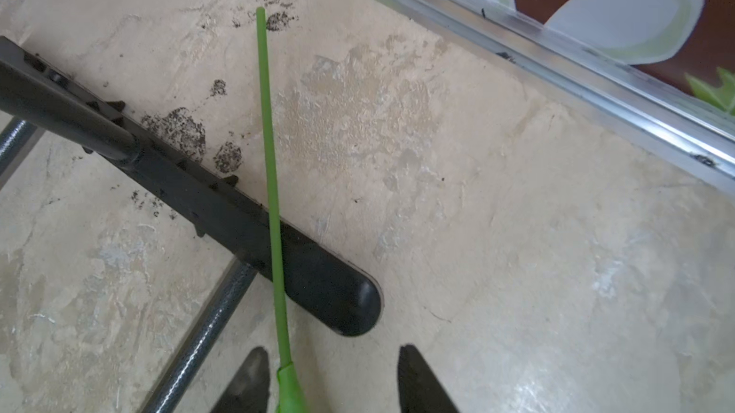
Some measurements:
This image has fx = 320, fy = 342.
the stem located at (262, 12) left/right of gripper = left
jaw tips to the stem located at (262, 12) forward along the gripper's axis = 7.4 in
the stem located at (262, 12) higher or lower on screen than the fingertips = higher
